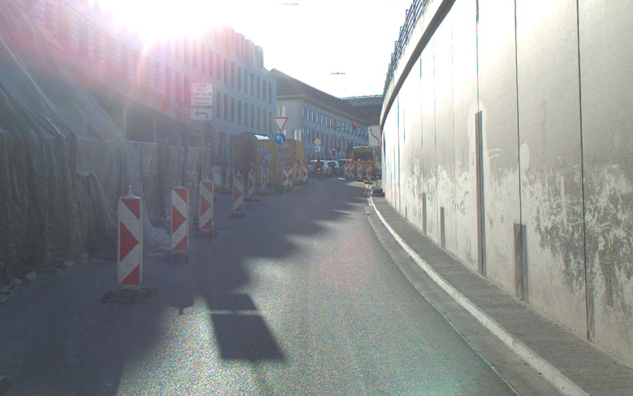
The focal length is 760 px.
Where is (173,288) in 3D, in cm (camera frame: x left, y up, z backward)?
(186, -112, -996)

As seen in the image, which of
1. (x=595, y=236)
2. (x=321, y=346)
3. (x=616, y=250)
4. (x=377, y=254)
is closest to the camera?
(x=616, y=250)

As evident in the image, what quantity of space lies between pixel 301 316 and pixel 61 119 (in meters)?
6.41

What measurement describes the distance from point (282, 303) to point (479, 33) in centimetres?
460

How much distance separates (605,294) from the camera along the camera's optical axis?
6383mm

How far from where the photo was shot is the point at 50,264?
463 inches

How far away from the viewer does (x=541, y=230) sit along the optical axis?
7985mm

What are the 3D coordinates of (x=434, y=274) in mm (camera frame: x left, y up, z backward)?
(-1734, -1064, -11330)

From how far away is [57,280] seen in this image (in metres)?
10.6

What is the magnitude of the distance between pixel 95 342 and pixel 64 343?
0.87 ft

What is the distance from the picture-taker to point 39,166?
10.9m

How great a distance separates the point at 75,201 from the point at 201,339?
5.89 metres

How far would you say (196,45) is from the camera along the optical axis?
241 ft

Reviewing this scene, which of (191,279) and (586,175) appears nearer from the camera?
(586,175)

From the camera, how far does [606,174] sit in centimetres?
627

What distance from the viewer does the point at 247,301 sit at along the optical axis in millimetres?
9095

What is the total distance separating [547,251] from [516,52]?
7.60ft

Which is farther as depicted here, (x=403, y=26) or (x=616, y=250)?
(x=403, y=26)

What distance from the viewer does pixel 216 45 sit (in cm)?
7891

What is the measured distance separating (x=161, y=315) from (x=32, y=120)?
4.50 meters

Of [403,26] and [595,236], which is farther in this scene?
[403,26]

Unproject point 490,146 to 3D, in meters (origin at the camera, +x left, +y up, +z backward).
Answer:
(-2.30, 0.65, -10.11)

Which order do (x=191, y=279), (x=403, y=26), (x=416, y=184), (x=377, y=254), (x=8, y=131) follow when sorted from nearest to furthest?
(x=8, y=131) → (x=191, y=279) → (x=377, y=254) → (x=416, y=184) → (x=403, y=26)
